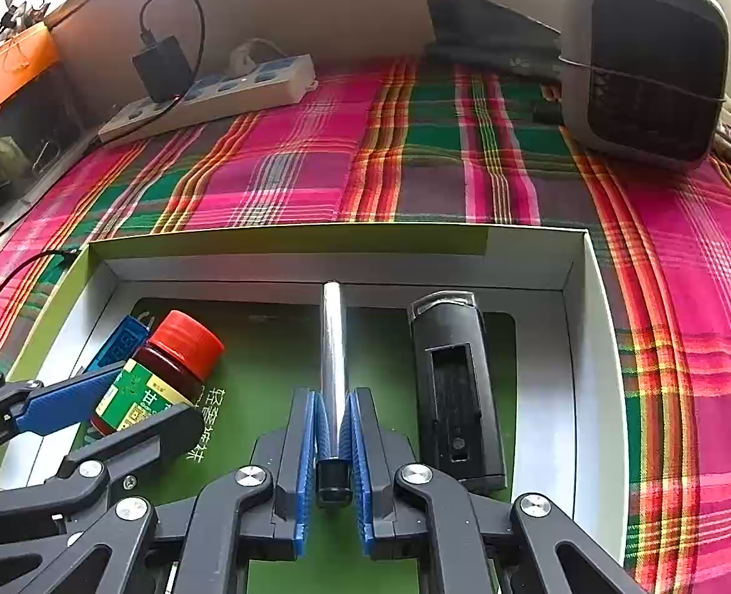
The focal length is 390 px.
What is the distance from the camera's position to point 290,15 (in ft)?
1.084

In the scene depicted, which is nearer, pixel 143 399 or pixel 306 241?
pixel 143 399

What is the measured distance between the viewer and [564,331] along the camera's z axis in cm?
13.7

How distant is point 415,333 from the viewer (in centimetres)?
12.9

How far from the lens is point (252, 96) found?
1.004 feet

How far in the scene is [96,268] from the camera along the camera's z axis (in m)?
0.180

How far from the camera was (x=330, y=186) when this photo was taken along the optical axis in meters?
0.219

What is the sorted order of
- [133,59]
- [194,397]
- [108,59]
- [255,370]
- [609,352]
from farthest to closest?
[108,59] → [133,59] → [255,370] → [194,397] → [609,352]

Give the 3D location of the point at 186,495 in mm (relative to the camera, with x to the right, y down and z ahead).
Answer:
(-66, 75, 120)

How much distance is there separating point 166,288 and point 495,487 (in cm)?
17.9

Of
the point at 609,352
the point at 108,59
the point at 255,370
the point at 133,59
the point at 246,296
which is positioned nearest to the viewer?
the point at 609,352

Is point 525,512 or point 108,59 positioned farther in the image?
point 108,59

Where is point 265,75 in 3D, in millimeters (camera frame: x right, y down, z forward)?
(-88, -208, 308)

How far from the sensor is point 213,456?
0.422ft

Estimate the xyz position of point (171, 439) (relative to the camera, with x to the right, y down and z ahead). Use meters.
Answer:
(-0.064, 0.048, 0.110)

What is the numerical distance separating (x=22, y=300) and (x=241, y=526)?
294mm

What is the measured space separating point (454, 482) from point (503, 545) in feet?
0.062

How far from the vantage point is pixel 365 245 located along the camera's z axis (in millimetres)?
146

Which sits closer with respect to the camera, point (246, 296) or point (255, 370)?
point (255, 370)

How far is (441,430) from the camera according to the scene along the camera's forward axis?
0.344ft

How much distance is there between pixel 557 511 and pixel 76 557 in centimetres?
9.5

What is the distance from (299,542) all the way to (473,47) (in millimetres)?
399

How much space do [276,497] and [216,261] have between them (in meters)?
0.123
